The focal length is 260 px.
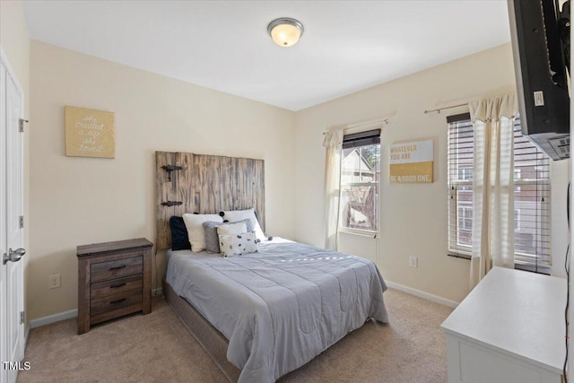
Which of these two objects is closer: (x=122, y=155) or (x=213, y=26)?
(x=213, y=26)

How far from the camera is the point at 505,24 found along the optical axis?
210 cm

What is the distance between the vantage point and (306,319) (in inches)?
70.3

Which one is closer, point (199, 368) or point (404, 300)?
point (199, 368)

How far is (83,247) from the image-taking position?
2498mm

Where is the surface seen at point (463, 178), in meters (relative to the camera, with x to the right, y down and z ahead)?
(1.84, -0.14, 2.71)

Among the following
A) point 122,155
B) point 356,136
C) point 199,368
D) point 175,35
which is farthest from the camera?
point 356,136

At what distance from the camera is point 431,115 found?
287cm

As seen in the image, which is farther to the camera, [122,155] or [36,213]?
[122,155]

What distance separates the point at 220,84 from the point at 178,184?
4.51 feet

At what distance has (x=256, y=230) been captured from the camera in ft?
11.2

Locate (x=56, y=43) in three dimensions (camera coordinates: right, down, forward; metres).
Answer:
(-2.14, -1.37, 2.42)

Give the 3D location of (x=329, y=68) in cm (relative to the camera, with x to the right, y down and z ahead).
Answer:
(47, -136, 288)

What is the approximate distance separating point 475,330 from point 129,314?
9.13ft

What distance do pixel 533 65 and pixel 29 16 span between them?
127 inches

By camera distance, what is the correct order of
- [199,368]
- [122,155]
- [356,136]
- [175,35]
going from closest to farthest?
[199,368]
[175,35]
[122,155]
[356,136]

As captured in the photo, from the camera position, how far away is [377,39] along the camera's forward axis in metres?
2.32

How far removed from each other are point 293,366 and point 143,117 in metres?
2.88

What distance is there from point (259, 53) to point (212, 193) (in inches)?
70.1

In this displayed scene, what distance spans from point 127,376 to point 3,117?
1.77 metres

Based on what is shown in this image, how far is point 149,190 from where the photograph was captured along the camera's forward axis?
299 centimetres

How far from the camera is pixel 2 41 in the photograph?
1.45 m

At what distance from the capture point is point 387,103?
324 cm
